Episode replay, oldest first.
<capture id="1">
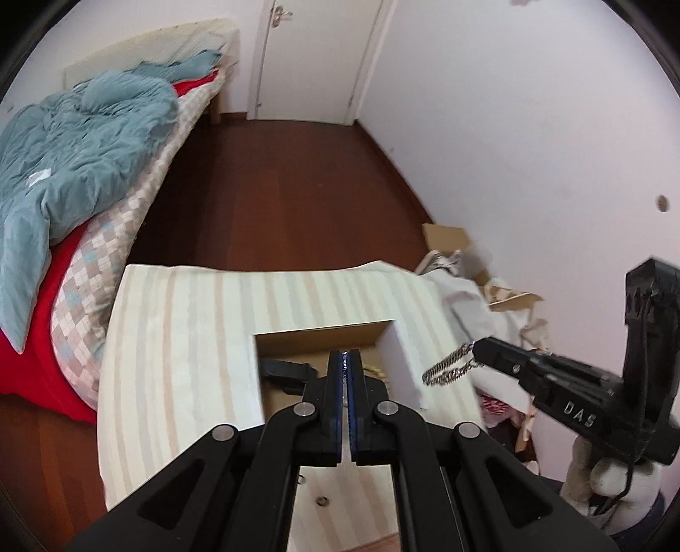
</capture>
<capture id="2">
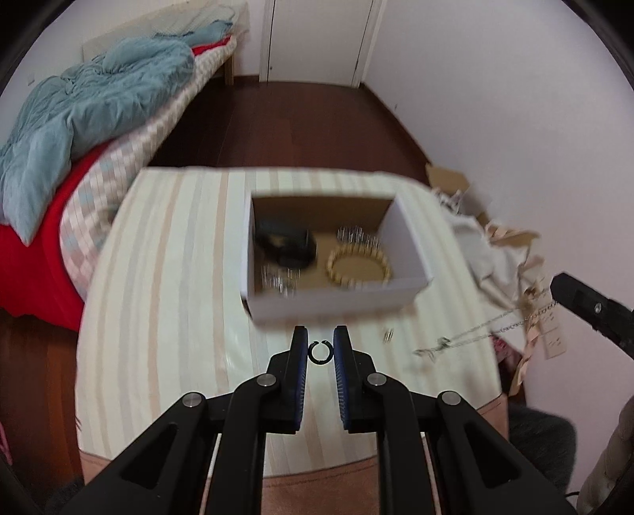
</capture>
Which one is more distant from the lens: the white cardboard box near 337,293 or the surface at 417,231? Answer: The surface at 417,231
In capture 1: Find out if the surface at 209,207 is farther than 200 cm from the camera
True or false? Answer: False
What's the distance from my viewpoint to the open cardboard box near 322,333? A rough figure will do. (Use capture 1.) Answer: 31 cm
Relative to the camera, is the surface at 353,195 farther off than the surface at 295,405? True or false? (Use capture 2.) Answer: True
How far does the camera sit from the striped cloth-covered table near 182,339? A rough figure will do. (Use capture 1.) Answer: 31 cm
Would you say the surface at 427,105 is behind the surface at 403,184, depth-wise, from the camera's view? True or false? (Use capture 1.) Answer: False
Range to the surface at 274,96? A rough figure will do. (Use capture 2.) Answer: 152 cm
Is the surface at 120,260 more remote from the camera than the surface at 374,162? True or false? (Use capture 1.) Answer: False
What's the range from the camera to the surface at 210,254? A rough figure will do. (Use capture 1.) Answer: 94 cm
